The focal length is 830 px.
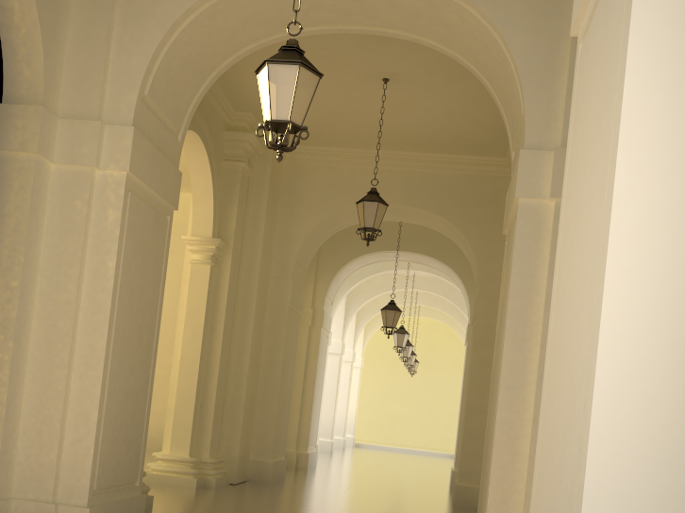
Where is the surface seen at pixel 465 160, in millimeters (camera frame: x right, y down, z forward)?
(2313, -1764, 16131)

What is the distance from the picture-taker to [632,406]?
8.71 ft

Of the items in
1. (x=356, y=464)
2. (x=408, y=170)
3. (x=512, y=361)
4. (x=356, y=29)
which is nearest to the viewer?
(x=512, y=361)

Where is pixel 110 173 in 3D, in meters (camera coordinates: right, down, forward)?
(-2.18, -0.77, 7.90)

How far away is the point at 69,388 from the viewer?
7513 mm

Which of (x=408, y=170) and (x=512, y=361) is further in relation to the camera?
(x=408, y=170)

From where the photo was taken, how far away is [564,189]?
4.15 meters

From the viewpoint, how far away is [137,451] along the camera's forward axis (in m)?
8.50

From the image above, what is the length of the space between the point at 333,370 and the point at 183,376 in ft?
51.5

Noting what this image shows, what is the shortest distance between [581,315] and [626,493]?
747mm

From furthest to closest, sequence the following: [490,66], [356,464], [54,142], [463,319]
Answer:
[463,319]
[356,464]
[490,66]
[54,142]

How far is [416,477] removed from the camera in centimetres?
2152

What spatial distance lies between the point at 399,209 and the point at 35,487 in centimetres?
1059

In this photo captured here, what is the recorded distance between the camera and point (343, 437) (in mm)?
32613

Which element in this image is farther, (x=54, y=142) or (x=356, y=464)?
(x=356, y=464)

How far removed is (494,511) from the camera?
6891mm

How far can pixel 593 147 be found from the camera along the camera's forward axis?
338 cm

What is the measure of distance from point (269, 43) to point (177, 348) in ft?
21.8

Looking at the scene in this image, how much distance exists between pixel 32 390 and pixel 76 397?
0.41 metres

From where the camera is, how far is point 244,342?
15.1m

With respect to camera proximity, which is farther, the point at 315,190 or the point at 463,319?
the point at 463,319

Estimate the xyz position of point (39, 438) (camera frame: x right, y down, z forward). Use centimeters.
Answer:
(-280, 167, 737)

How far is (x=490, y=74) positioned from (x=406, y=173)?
7692mm
